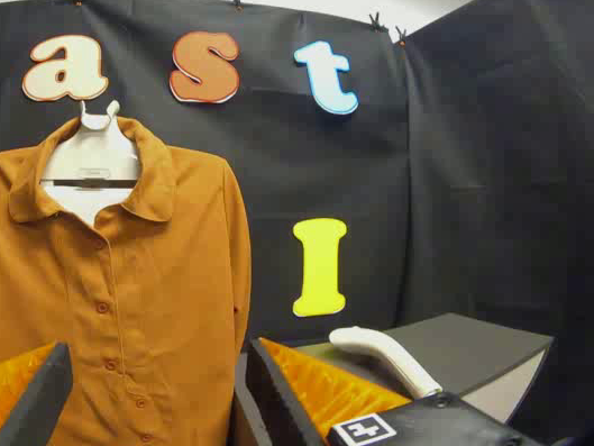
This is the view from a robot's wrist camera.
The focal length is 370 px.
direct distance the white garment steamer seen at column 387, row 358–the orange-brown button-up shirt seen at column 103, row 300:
41.6 centimeters
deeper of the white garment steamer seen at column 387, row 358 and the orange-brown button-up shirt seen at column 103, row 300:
the white garment steamer
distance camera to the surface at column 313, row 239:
105.6 centimeters
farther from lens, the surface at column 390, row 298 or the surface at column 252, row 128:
the surface at column 390, row 298
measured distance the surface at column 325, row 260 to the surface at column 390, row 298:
30.6 centimeters
